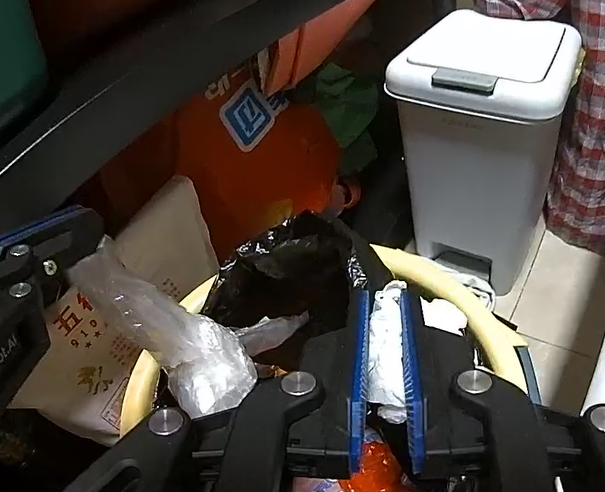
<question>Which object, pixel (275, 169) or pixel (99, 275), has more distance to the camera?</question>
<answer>pixel (275, 169)</answer>
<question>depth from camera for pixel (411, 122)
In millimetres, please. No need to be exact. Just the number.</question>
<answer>456</answer>
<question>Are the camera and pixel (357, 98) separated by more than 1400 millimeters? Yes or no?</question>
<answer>no</answer>
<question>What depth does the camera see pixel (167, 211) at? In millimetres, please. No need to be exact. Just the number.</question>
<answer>368</answer>
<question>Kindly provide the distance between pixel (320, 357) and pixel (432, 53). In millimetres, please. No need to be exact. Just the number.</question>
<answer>422</answer>
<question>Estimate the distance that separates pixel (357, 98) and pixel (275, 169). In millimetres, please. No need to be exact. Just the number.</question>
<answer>248</answer>
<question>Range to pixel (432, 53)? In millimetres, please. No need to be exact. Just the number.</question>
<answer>420</answer>
